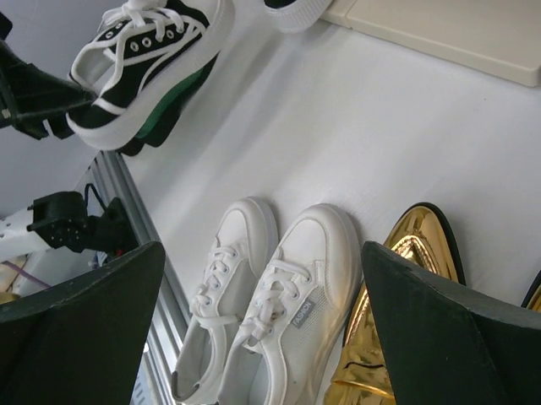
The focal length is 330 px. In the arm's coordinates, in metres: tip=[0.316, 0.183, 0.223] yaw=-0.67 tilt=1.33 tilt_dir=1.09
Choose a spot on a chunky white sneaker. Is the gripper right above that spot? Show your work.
Chunky white sneaker: pixel (286, 337)
Spot straight below the gripper: (396, 297)
Offset right in the image: about -0.087 m
Offset up in the image: about -0.034 m
Image right, in the arm's axes = (cos(yaw), sin(yaw)) = (cos(-0.67), sin(-0.67)) = (0.784, -0.621)
Image up, in the arm's axes = (-sin(yaw), cos(yaw)) = (0.621, 0.784)
Move = offset right * image right + offset up * image up = -0.087 * (0.784, -0.621) + (-0.034) * (0.621, 0.784) = (-0.089, 0.027) m
New position = tip + move = (0.316, 0.183) + (-0.089, 0.027) = (0.227, 0.210) m
Length of the move = sqrt((-0.089)^2 + 0.027^2) = 0.093 m
Lined up (within 0.02 m)? 0.093 >= 0.02, so no
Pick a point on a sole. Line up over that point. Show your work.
Sole: pixel (113, 135)
Spot straight below the gripper: (396, 297)
Offset right in the image: about -0.246 m
Offset up in the image: about 0.180 m
Image right, in the arm's axes = (cos(yaw), sin(yaw)) = (cos(-0.67), sin(-0.67)) = (0.784, -0.621)
Image up, in the arm's axes = (-sin(yaw), cos(yaw)) = (0.621, 0.784)
Move = offset right * image right + offset up * image up = -0.246 * (0.784, -0.621) + 0.180 * (0.621, 0.784) = (-0.081, 0.294) m
New position = tip + move = (0.316, 0.183) + (-0.081, 0.294) = (0.235, 0.477) m
Length of the move = sqrt((-0.081)^2 + 0.294^2) = 0.305 m
Lined up already (within 0.02 m)? 0.305 >= 0.02, so no
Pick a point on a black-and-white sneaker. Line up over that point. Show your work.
Black-and-white sneaker: pixel (156, 46)
Spot straight below the gripper: (396, 297)
Offset right in the image: about -0.177 m
Offset up in the image: about 0.268 m
Image right, in the arm's axes = (cos(yaw), sin(yaw)) = (cos(-0.67), sin(-0.67)) = (0.784, -0.621)
Image up, in the arm's axes = (-sin(yaw), cos(yaw)) = (0.621, 0.784)
Move = offset right * image right + offset up * image up = -0.177 * (0.784, -0.621) + 0.268 * (0.621, 0.784) = (0.028, 0.320) m
New position = tip + move = (0.316, 0.183) + (0.028, 0.320) = (0.344, 0.503) m
Length of the move = sqrt(0.028^2 + 0.320^2) = 0.321 m
Lined up already (within 0.02 m)? 0.321 >= 0.02, so no
